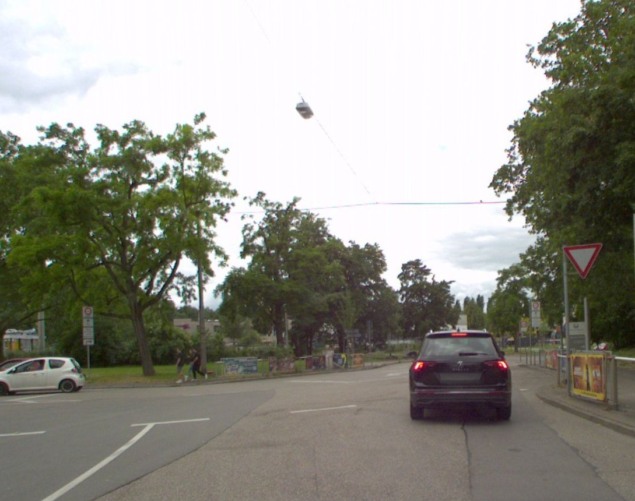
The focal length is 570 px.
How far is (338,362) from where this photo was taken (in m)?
34.9

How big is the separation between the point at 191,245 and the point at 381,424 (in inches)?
929

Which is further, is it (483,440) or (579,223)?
(579,223)

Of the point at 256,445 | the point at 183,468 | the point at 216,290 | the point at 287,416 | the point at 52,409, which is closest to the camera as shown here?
the point at 183,468

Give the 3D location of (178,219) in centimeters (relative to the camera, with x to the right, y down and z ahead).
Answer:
(-696, -140, 3064)

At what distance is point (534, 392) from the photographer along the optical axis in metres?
13.7

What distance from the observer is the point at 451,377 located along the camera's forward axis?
9226 mm

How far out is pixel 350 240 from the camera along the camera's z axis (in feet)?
208

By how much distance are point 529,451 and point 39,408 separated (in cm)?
1396

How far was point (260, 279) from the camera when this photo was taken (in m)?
36.1

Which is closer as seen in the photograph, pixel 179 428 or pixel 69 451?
pixel 69 451

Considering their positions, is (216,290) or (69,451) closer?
(69,451)

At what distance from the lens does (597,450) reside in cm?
644

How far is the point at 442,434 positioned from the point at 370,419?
2083mm

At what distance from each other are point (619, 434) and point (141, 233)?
2920cm

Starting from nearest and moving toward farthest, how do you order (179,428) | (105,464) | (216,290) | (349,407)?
(105,464) < (179,428) < (349,407) < (216,290)

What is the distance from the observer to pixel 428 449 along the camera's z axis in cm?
689

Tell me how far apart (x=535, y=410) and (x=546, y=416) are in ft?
2.48

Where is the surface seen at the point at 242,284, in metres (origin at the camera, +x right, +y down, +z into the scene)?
(-4.53, 2.25, 36.38)

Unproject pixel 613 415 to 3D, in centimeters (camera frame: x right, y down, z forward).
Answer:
(487, 265, 855)

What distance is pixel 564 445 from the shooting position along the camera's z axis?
22.5ft

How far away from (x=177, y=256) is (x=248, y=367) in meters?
6.95

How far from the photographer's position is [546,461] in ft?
19.6
